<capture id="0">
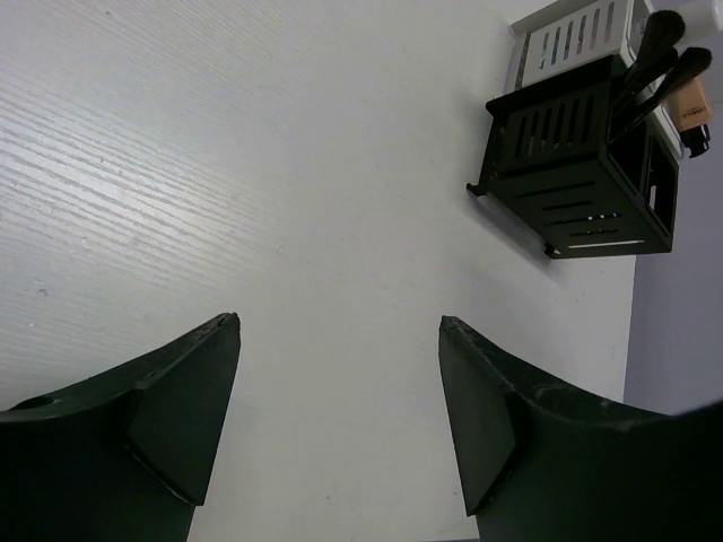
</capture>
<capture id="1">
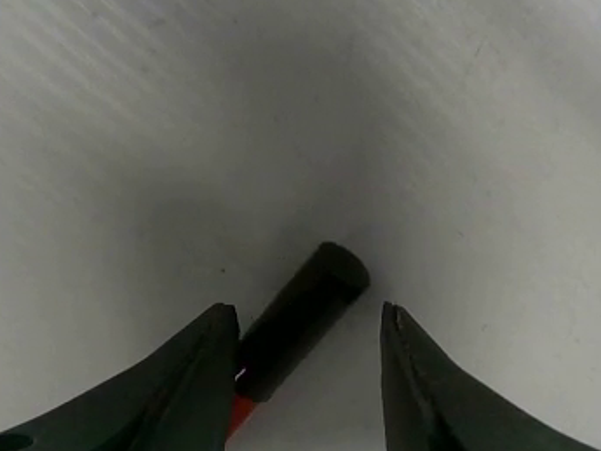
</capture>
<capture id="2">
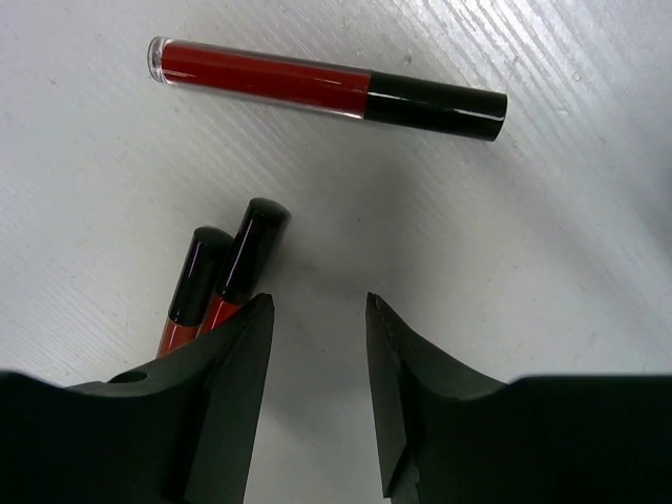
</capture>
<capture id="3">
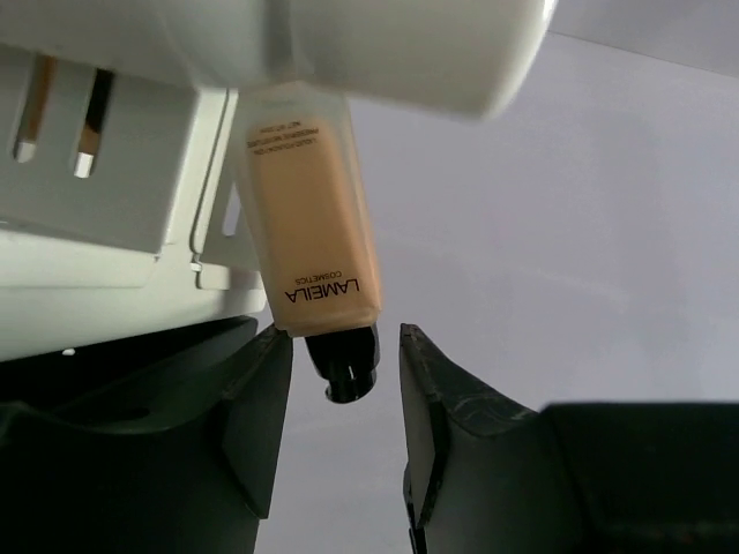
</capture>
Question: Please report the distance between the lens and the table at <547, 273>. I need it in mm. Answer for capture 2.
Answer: 138

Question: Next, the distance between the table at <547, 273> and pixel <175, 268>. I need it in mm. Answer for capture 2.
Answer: 137

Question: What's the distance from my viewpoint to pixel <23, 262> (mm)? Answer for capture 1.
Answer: 154

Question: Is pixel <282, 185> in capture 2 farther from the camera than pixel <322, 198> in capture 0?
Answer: No

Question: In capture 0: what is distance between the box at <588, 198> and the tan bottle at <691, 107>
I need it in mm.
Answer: 190

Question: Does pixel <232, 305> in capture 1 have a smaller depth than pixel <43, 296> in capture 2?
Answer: Yes

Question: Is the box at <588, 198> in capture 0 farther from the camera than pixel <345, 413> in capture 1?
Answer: Yes

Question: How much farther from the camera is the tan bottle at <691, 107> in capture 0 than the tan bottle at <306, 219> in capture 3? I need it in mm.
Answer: 353

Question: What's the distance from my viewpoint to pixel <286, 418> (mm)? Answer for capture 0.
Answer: 317

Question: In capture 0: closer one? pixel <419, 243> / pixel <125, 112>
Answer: pixel <125, 112>

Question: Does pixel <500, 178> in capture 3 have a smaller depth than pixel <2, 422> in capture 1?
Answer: No

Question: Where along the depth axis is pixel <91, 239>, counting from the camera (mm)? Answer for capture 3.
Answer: 87

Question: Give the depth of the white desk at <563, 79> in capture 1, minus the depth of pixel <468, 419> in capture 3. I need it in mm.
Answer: 54

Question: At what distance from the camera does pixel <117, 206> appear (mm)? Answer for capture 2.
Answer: 154

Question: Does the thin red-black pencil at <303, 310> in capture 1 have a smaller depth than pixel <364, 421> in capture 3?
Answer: Yes

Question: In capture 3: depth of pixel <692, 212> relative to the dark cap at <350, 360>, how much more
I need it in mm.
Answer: 342

